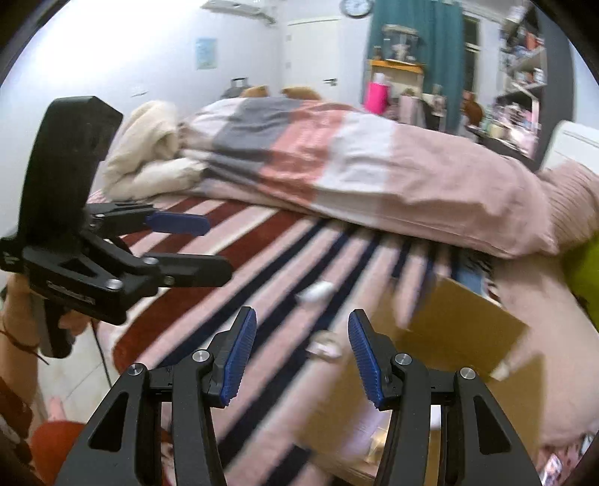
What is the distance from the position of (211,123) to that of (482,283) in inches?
34.24

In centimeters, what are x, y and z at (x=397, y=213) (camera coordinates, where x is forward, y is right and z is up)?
(45.4, 21.0, 8.9)

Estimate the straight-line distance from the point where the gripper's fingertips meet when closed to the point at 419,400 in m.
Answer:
0.084

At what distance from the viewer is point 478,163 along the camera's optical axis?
1.218 ft

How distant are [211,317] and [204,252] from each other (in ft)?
0.539

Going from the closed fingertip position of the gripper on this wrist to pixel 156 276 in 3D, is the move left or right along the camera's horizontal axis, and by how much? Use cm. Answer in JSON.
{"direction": "left", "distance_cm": 8.4}

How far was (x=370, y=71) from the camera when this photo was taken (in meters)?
1.889

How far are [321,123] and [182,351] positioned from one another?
63.3 cm

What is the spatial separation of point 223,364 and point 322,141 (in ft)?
1.879

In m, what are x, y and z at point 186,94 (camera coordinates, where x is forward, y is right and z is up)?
(1.723, -1.141, 1.636)

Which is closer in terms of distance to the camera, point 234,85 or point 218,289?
point 218,289

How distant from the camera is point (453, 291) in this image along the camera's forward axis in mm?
175

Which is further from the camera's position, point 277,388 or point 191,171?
point 191,171

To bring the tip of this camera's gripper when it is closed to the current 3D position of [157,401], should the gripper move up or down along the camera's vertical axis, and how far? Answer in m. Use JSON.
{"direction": "down", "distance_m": 0.020}

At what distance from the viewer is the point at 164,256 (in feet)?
0.398

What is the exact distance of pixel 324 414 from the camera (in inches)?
9.00

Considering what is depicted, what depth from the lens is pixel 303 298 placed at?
0.373m

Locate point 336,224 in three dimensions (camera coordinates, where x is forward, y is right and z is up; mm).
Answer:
(553, 90, 75)

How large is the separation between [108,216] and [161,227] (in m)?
0.057

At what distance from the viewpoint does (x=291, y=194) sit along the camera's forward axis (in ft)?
1.816

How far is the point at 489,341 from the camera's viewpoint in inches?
6.20

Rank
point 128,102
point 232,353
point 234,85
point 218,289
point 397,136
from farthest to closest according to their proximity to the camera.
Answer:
1. point 234,85
2. point 128,102
3. point 397,136
4. point 218,289
5. point 232,353

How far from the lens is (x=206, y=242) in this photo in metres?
0.470

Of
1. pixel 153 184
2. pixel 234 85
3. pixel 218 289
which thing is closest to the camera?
pixel 218 289

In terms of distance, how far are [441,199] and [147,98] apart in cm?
239.6

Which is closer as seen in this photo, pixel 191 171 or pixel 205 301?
pixel 205 301

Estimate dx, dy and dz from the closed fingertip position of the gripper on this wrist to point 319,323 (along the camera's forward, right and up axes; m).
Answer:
(0.207, 0.030, -0.067)
